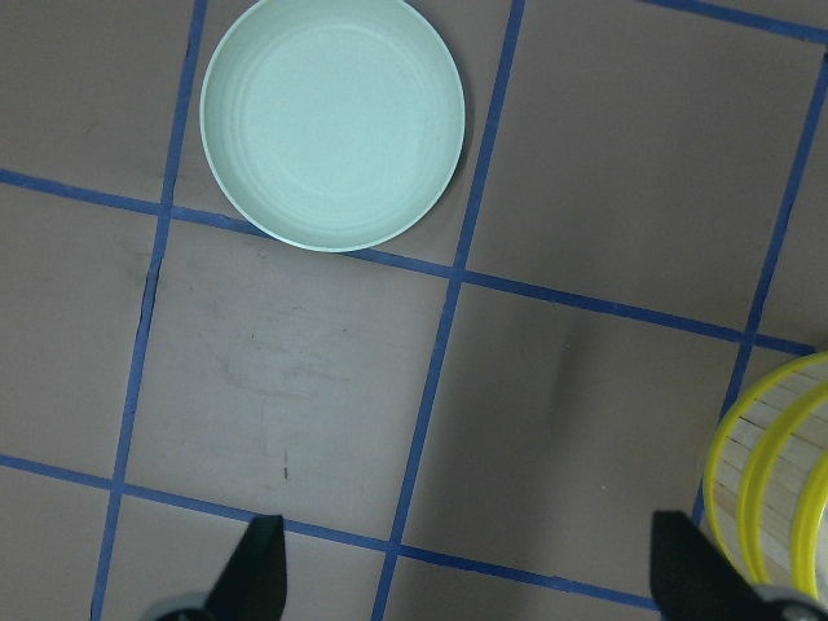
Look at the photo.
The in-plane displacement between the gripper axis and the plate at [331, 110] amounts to 8.0 centimeters to the left and 18.3 centimeters up.
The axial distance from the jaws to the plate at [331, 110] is 33.2 centimeters.
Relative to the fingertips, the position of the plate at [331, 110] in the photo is higher.
